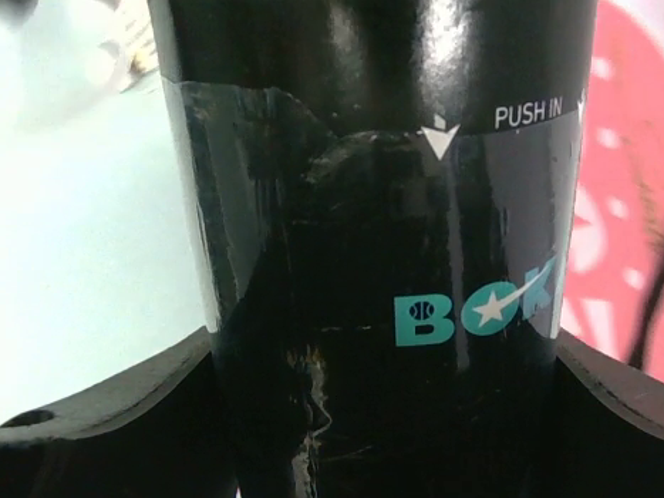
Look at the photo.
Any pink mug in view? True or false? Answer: false
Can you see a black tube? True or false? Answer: true
